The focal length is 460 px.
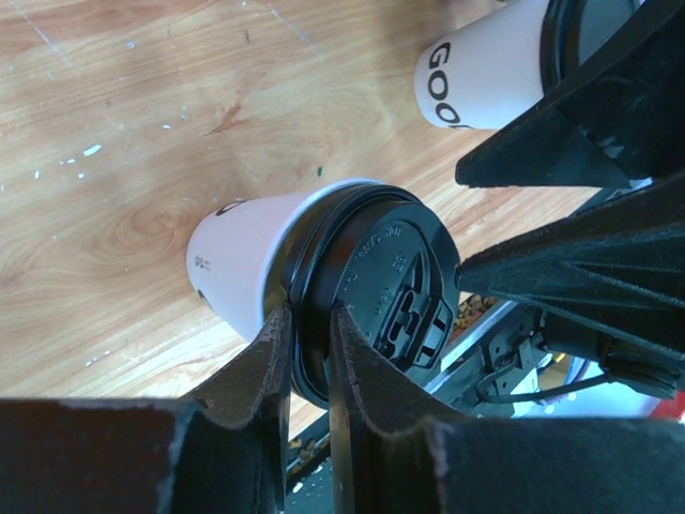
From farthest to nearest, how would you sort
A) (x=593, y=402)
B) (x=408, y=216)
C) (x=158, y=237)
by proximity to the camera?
(x=593, y=402)
(x=158, y=237)
(x=408, y=216)

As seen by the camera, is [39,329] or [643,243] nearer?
[643,243]

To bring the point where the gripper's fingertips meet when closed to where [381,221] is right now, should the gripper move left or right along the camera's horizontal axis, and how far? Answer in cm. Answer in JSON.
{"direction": "right", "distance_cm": 2.2}

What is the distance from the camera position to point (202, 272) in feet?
0.711

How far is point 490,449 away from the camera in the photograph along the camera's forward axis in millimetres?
32

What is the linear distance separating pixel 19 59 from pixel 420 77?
9.50 inches

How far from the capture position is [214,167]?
0.824 ft

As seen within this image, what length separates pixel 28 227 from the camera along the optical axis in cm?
20.0

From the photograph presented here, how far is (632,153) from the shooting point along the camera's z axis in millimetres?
187

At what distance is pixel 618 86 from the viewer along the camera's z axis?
0.165 m

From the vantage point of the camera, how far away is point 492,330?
0.433 m

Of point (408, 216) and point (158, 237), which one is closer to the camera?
point (408, 216)

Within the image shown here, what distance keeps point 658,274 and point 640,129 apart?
0.067 metres

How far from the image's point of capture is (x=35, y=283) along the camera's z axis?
204mm

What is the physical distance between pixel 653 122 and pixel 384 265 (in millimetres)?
114

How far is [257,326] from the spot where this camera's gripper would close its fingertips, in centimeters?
2.7

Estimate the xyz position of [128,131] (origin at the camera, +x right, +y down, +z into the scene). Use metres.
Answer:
(-0.105, -0.062, 0.222)

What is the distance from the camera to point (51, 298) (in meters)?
0.209

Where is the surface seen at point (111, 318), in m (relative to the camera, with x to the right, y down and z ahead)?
(-0.117, 0.031, 0.226)

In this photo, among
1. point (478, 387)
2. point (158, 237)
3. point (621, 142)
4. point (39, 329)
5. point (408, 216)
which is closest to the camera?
point (408, 216)

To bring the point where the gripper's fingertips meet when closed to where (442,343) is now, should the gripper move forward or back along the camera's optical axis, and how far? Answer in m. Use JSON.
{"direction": "forward", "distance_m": 0.038}

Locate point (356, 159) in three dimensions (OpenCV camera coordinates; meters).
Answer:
(0.009, -0.066, 0.313)

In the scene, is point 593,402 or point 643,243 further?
point 593,402

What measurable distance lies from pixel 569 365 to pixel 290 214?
480mm

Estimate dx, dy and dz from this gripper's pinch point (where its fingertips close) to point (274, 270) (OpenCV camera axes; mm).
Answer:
(-13, -14, 7)

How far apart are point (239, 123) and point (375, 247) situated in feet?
0.476

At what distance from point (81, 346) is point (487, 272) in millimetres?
191
